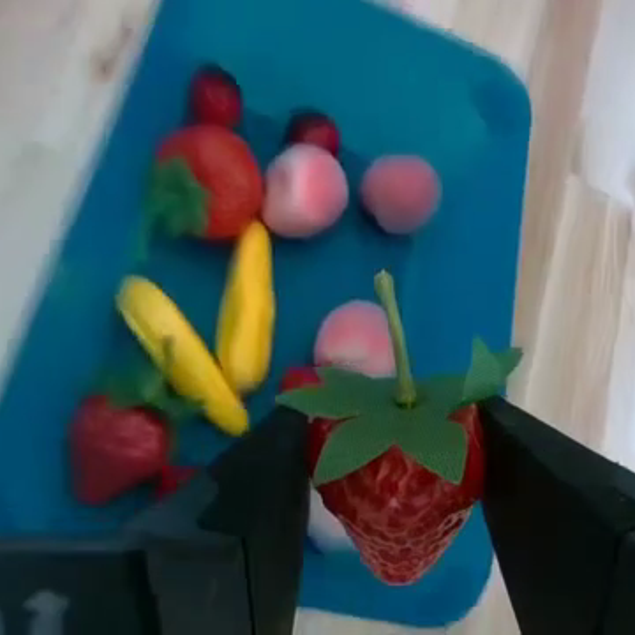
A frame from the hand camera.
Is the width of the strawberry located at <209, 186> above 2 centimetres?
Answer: yes
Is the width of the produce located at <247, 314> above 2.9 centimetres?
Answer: no
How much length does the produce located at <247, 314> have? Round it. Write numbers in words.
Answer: six centimetres
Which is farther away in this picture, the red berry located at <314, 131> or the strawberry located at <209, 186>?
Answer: the red berry
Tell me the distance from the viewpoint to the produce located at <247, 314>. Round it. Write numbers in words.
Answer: twenty centimetres
